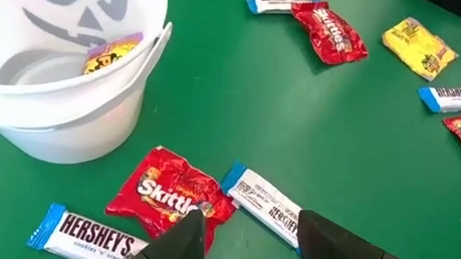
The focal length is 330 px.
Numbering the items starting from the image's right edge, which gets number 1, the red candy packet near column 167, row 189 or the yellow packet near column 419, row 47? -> the yellow packet
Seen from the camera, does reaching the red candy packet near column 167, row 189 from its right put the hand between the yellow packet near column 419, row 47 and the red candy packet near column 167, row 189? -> yes
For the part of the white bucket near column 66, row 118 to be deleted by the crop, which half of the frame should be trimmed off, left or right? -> left
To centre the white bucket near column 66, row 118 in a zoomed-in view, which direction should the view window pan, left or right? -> left
